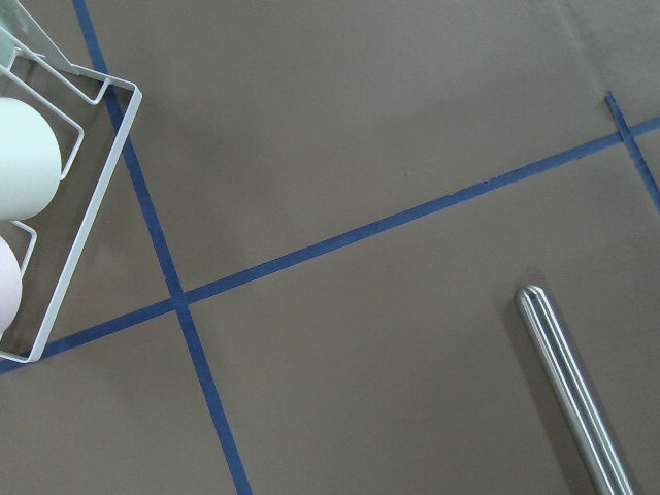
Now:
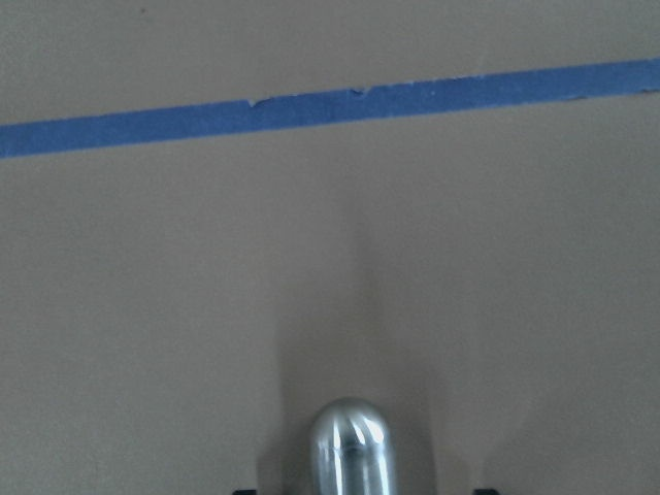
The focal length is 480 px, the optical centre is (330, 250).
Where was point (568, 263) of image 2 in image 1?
[577, 221]
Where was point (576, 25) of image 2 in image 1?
[549, 142]
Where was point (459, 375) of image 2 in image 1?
[555, 271]
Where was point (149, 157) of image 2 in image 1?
[420, 222]
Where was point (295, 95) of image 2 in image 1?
[465, 188]
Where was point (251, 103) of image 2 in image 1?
[450, 195]
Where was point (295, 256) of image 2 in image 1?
[483, 244]
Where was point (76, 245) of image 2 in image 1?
[403, 261]
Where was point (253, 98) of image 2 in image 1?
[450, 193]
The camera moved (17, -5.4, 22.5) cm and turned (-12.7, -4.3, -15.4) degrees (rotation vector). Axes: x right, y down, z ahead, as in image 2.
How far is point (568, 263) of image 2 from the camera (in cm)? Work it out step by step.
Same point in image 1: (577, 221)
Lens distortion: small
With the camera's turn undone = (577, 221) rotated by (12.7, 4.3, 15.4) degrees = (644, 186)
Shift in y = 186 − 263 = -77 px
Pixels from centre = 186 − 250 = -64 px
Depth = (focal length × move down − pixels from centre × move ahead) / shift = (480 × (-5.4) − (-64) × 22.5) / (-77) = (-2592 − (-1440)) / (-77) = -1152 / (-77) = 15.0 cm
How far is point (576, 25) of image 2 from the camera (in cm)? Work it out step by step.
Same point in image 1: (549, 142)
Lens distortion: small
With the camera's turn undone = (549, 142) rotated by (12.7, 4.3, 15.4) degrees = (649, 93)
Shift in x = 649 − 576 = 73 px
Pixels from centre = 649 − 330 = 319 px
Depth = (focal length × move right − pixels from centre × move ahead) / shift = (480 × 17 − 319 × 22.5) / 73 = (8160 − 7177.5) / 73 = 982.5 / 73 = 13.5 cm
